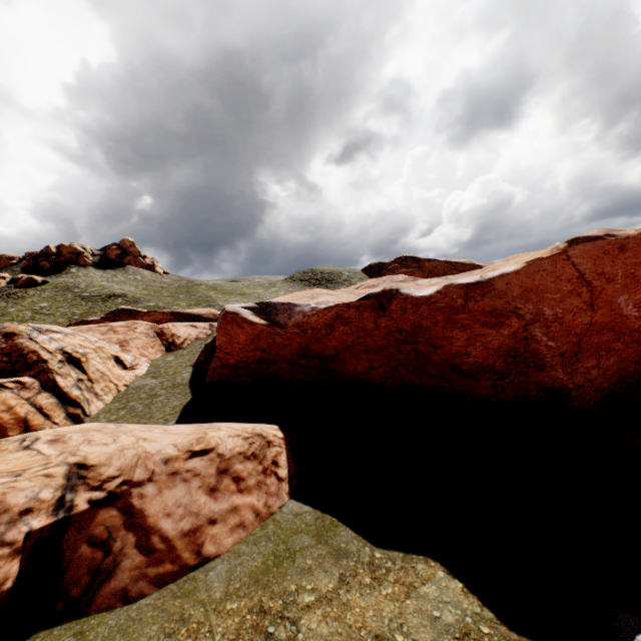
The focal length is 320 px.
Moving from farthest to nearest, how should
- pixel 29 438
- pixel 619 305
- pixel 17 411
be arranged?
pixel 17 411
pixel 619 305
pixel 29 438

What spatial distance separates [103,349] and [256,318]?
1249cm

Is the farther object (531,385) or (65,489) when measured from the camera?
(531,385)

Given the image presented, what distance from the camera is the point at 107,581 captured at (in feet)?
29.8

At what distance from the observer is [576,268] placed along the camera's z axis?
14523 millimetres

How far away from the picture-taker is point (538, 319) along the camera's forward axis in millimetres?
14750

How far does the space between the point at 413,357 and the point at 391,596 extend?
1163cm

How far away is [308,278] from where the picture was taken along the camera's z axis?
2532 inches

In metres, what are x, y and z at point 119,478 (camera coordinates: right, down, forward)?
(-6.67, 5.24, 10.65)

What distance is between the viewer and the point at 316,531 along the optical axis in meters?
10.9

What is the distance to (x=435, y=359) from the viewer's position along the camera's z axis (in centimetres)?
1761

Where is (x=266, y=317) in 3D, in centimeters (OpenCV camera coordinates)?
(-348, -16, 2084)

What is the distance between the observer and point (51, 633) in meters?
8.16

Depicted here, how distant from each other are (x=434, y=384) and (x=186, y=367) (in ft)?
63.0

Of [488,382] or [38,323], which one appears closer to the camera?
[488,382]

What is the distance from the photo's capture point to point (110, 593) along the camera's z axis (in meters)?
8.97

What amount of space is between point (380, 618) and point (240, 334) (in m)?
15.8

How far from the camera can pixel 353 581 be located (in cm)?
923

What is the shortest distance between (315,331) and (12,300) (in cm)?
5275

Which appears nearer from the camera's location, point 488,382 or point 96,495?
point 96,495

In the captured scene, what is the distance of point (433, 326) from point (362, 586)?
11260 mm

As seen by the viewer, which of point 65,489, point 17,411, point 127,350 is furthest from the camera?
point 127,350

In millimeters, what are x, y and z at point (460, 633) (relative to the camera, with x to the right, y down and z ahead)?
(3431, 7687, 7871)
